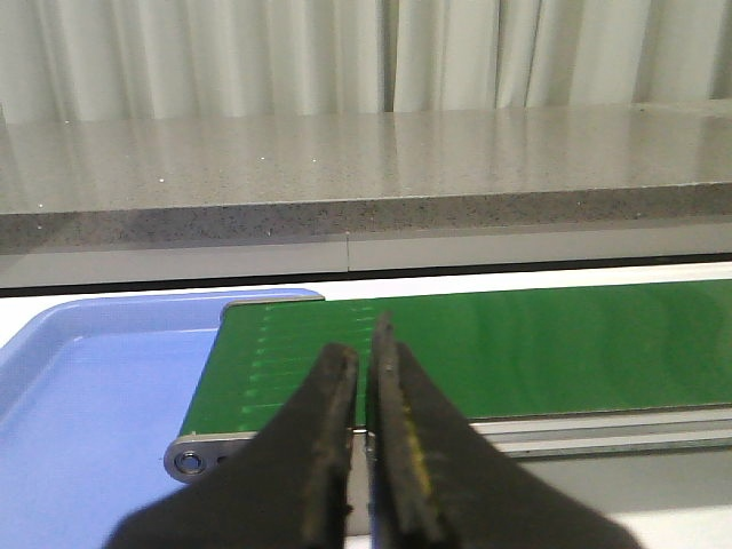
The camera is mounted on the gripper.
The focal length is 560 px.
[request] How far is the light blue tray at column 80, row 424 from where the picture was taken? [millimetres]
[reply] Around 417 mm.
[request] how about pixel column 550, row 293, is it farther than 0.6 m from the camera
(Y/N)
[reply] N.
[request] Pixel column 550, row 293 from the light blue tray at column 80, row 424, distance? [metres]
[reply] Around 0.369 m.
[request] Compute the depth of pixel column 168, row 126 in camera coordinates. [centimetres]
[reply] Around 107.0 cm.
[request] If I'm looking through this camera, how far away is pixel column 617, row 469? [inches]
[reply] Around 12.9 in.
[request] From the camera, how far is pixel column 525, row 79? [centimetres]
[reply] Around 114.6 cm.
